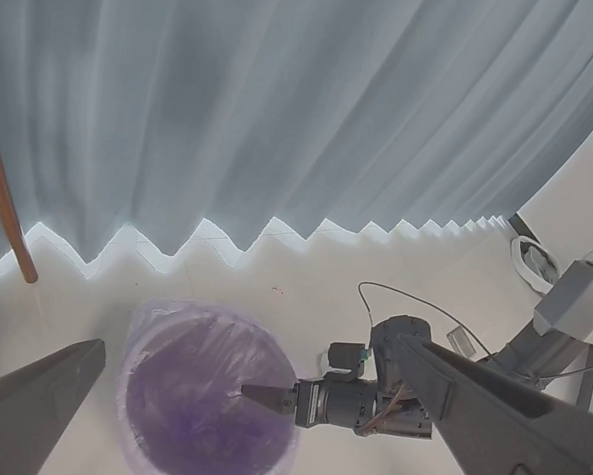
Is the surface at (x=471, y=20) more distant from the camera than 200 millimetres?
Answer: Yes
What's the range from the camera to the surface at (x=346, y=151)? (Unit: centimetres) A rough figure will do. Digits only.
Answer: 71
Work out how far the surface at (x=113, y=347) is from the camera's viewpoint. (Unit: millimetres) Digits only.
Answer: 517
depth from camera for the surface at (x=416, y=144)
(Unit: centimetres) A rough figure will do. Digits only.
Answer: 79
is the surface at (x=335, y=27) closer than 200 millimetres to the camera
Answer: No
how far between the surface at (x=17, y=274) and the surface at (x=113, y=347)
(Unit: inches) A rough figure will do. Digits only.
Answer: 10
